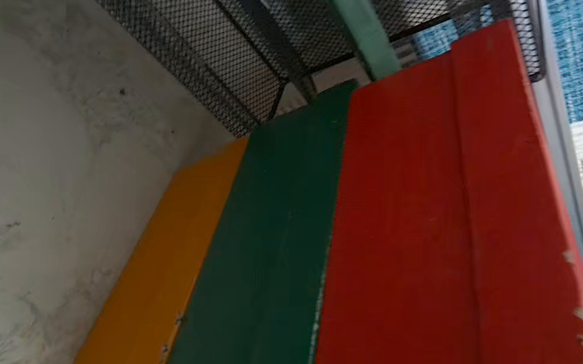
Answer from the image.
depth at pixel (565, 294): 13.1 centimetres
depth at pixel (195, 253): 33.3 centimetres
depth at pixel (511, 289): 14.6 centimetres
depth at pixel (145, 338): 30.3 centimetres
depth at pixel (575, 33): 38.2 centimetres
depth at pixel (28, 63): 39.0 centimetres
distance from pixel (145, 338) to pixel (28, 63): 24.5 centimetres
